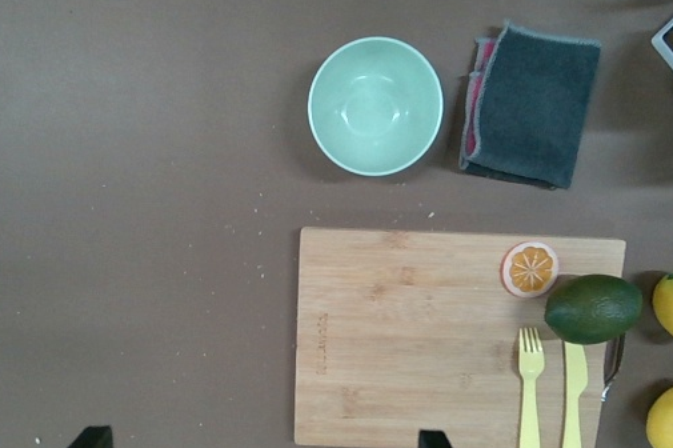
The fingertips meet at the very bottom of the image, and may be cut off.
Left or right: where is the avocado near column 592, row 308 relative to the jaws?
right
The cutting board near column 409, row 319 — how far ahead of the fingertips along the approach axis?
0.366 meters
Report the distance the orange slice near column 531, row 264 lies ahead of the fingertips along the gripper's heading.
0.352 meters
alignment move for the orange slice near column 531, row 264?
right: 0.241 meters and up: 0.008 meters
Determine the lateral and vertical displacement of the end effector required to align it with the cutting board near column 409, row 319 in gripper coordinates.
right: 0.123 meters and down: 0.050 meters
